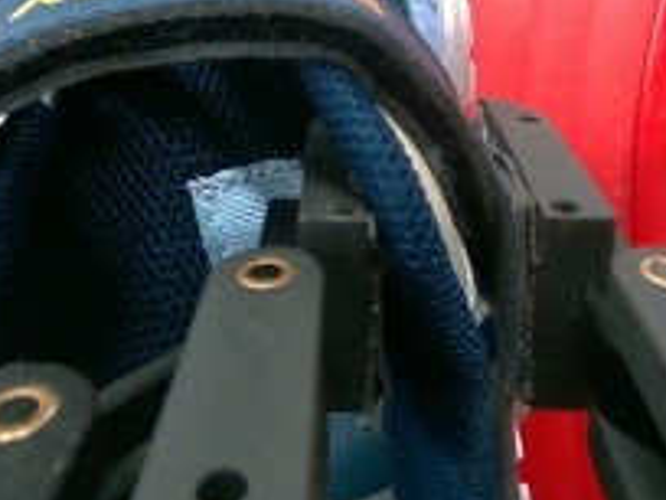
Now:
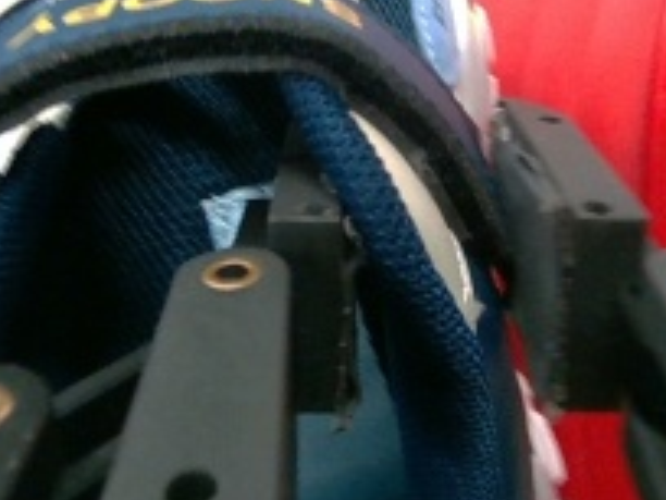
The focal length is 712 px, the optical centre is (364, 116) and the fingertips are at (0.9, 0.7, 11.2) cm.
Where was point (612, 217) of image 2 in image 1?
[578, 216]
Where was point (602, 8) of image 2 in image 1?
[597, 13]
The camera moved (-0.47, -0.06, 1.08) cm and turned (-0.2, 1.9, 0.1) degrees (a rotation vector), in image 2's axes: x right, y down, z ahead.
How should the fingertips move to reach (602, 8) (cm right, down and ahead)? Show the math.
In image 1: (597, 13)
Lens distortion: small
Corrected for the turn = (597, 13) rotated by (0.2, -1.9, -0.1) degrees = (571, 11)
Parallax in x = 571 - 602 = -31 px
Pixels from centre = 571 - 364 = 207 px
Depth = (focal length * move right - pixels from centre * move ahead) / parallax = (712 * (-0.47) - 207 * 1.08) / (-31) = (-334.64 - 223.56) / (-31) = -558.2 / (-31) = 18.0 cm
Right of the camera = (x - centre x) * depth / focal length = (602 - 364) * 18.0 / 712 = 6.0 cm
Down from the camera = (y - centre y) * depth / focal length = (8 - 116) * 18.0 / 712 = -2.7 cm
Offset = (right, down, depth) - fingertips = (6.0, -2.7, 18.0) - (0.9, 0.7, 11.2) = (5.1, -3.4, 6.8) cm
Is that point where the fingertips would close? no
